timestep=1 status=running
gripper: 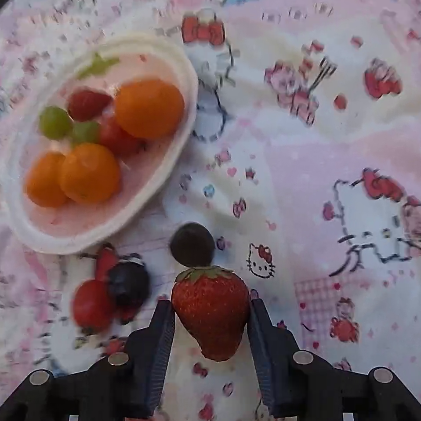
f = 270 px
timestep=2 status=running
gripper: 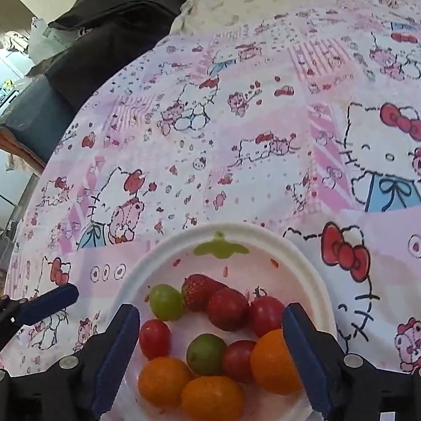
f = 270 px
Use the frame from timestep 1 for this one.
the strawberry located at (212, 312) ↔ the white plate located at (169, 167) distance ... 3.3 in
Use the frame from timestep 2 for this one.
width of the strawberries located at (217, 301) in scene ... 1.2 in
